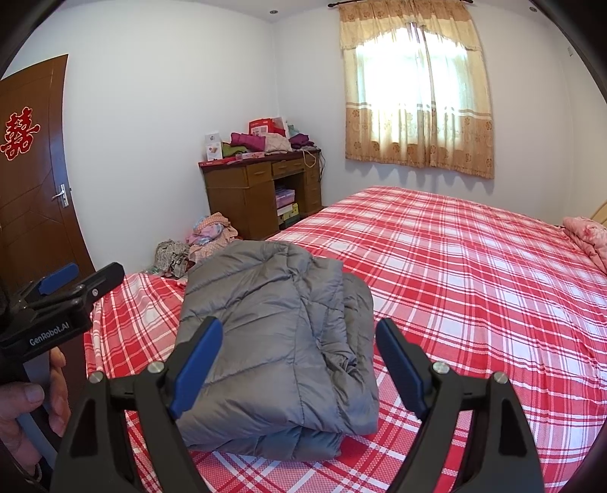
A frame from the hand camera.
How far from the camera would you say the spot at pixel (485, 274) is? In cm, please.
Approx. 43.1 cm.

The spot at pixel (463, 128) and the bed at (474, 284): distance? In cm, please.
Approx. 178.1 cm.

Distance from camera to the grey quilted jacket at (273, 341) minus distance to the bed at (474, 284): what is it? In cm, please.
Approx. -11.7 cm.

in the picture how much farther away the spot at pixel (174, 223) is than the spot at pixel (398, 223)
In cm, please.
Approx. 102.5 cm.

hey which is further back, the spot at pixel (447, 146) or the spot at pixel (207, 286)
The spot at pixel (447, 146).

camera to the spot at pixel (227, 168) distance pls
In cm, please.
Approx. 166.3 cm.

